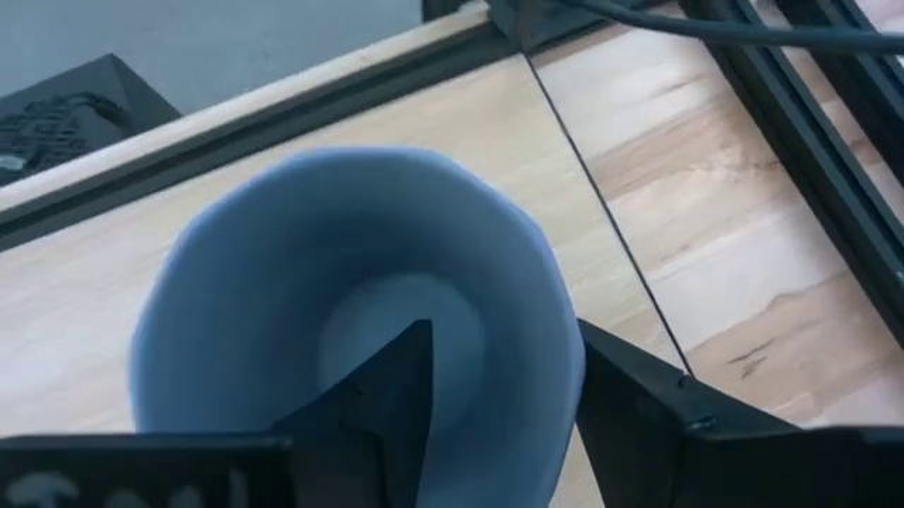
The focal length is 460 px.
Q: Exercise: find the lateral displacement from the fingertips to the thin dark bar at [865, 230]. A rough figure will do. Tell me briefly.
A: 196 mm right.
Q: Robot, how far forward along the gripper's pointing direction is the thin dark bar at [865, 230] from your fingertips? A rough figure will do. Tell me briefly.
A: Close to 123 mm.
